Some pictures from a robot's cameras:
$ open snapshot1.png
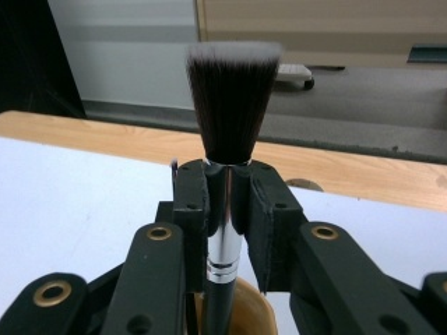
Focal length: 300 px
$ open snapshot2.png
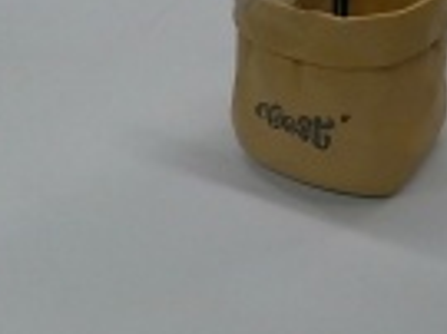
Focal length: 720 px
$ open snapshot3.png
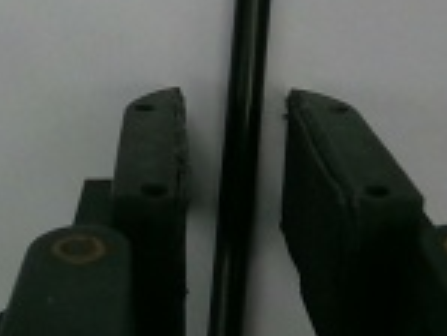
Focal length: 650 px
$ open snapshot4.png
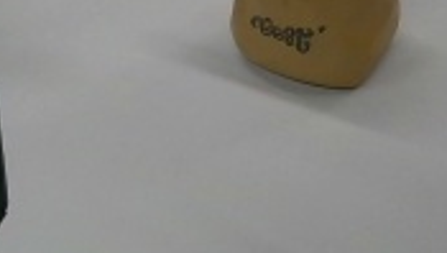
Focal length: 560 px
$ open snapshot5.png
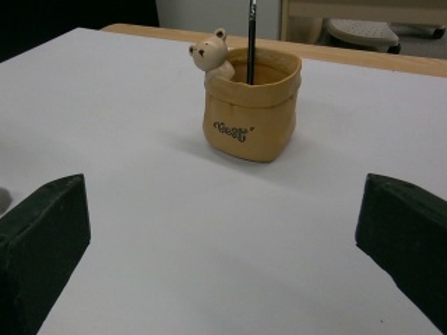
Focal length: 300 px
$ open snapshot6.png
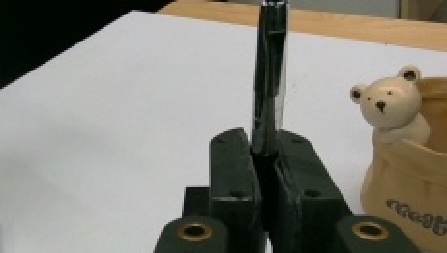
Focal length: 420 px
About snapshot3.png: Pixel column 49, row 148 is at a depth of 0.11 m.
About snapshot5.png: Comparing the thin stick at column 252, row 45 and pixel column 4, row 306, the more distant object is the thin stick at column 252, row 45.
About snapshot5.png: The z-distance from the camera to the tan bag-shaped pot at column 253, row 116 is 0.24 m.
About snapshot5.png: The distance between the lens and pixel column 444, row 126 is 0.30 m.
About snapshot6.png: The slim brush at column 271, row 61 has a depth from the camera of 0.09 m.
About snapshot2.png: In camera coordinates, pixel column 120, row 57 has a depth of 0.38 m.
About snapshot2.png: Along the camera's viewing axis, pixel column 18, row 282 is 0.26 m out.
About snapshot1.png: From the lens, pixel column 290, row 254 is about 0.08 m away.
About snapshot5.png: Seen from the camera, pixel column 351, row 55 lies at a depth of 0.46 m.
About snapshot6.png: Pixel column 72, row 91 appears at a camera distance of 0.49 m.
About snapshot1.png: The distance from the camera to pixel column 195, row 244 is 0.08 m.
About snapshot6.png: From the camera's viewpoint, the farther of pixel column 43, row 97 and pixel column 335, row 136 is pixel column 43, row 97.
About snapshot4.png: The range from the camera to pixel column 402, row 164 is 0.24 m.
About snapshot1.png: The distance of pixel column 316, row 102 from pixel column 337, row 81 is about 0.29 m.
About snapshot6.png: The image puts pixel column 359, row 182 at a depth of 0.29 m.
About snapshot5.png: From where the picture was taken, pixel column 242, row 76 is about 0.28 m away.
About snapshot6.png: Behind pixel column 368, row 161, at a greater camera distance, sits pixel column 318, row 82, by 0.09 m.
